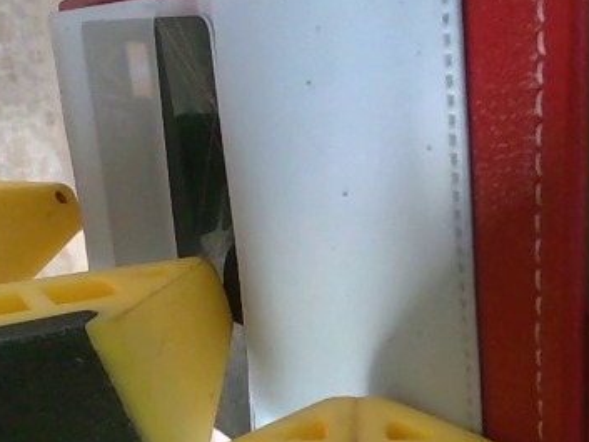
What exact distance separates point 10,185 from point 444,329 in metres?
0.157

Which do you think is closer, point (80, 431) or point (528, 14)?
point (528, 14)

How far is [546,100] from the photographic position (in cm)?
6.1

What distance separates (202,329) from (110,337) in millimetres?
23

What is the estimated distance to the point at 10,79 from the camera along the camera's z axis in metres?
0.297

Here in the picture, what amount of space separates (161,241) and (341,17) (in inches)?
3.07

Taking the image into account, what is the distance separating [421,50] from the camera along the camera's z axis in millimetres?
71

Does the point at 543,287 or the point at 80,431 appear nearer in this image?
the point at 543,287

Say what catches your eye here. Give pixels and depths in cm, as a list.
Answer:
- grey pocket page [347,177]: 8.7 cm

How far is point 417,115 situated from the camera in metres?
0.074

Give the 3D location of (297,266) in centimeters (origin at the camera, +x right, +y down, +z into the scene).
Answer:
(0.1, 0.7, 10.2)

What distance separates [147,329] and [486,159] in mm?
56

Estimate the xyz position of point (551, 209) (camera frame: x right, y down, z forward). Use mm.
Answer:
(26, -1, 63)

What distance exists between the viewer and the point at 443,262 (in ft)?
0.251

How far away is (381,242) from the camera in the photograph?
85mm

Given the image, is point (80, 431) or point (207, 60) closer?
point (80, 431)

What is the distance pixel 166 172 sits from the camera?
5.34 inches

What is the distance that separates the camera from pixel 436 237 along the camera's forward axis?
77 mm
